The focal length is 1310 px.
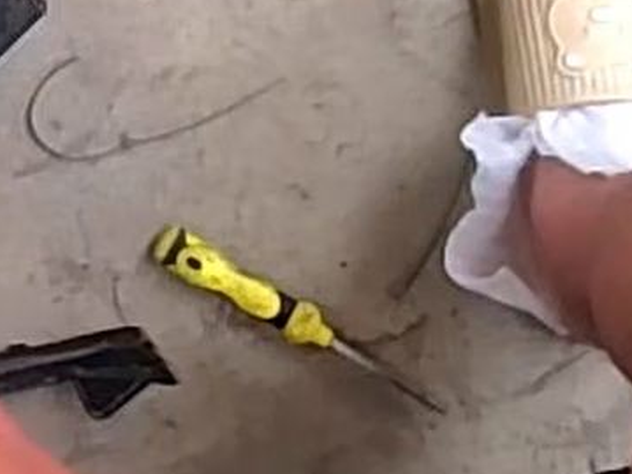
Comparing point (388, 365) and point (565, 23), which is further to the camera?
point (388, 365)

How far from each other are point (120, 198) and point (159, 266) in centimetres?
5.3

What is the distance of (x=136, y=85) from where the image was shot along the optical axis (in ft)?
2.802

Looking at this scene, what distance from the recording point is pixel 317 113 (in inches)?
33.80

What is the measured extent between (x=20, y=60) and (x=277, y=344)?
0.832 ft

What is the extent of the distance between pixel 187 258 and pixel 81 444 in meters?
0.155

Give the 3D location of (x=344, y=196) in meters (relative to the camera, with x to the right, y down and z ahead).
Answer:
(0.018, -0.027, 0.866)

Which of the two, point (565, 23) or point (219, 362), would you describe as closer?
point (565, 23)

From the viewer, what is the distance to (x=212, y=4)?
0.847 m

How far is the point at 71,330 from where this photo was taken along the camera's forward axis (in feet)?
2.904

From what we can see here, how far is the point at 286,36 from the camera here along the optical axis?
0.851m

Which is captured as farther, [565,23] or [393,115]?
[393,115]

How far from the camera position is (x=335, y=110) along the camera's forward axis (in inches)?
33.79

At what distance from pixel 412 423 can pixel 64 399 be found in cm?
23.4

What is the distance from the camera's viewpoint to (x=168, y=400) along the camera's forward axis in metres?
0.891

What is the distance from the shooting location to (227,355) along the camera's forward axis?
2.888ft

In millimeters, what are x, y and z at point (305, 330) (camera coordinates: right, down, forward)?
(-7, 60, 859)

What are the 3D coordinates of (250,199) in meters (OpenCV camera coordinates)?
(-0.043, -0.024, 0.865)

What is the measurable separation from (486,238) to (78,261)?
0.278 meters

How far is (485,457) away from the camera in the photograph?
35.49 inches

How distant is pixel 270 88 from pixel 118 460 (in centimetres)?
27.5
